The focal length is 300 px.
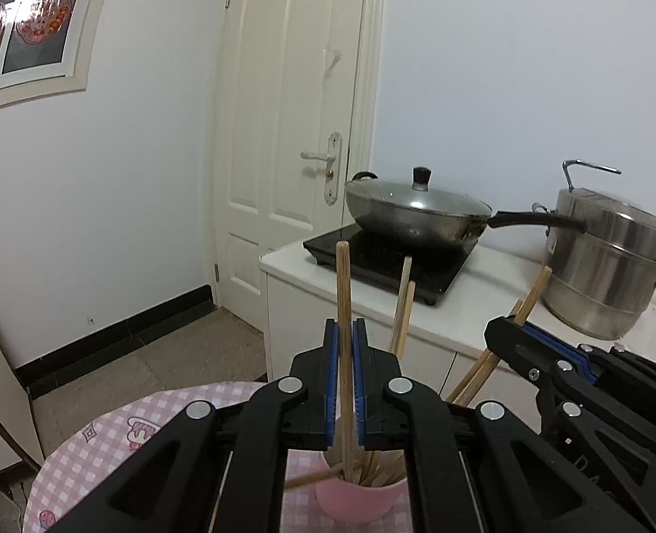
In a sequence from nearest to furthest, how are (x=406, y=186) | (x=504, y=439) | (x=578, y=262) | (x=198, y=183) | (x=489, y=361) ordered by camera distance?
(x=504, y=439), (x=489, y=361), (x=578, y=262), (x=406, y=186), (x=198, y=183)

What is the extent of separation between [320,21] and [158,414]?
119.0 centimetres

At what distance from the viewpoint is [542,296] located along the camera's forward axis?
1.534 ft

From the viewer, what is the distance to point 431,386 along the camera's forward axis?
0.42 metres

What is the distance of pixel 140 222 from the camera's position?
125.6cm

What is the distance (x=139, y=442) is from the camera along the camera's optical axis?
0.25 m

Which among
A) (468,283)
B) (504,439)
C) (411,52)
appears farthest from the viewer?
(411,52)

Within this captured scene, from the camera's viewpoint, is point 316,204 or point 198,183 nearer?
point 316,204

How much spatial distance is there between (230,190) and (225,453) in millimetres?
1425

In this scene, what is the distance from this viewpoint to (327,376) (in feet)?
0.28

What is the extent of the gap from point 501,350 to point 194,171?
161.1cm

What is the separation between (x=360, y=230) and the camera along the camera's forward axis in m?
0.66

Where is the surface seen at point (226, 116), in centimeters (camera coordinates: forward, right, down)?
(122.7, -49.3, -70.1)

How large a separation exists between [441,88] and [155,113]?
1.25 m

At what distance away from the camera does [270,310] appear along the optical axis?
0.60 m

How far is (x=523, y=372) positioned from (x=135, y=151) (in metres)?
1.53

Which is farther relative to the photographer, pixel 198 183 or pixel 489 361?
pixel 198 183

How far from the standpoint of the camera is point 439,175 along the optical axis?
77.1 cm

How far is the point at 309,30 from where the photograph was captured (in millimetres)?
841

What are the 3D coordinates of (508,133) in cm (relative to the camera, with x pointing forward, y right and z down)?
(61.3, 46.8, -34.5)

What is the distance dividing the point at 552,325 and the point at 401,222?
0.33 metres

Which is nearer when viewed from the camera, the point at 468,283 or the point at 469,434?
the point at 469,434

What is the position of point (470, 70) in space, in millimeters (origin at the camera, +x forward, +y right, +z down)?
(608, 381, -531)
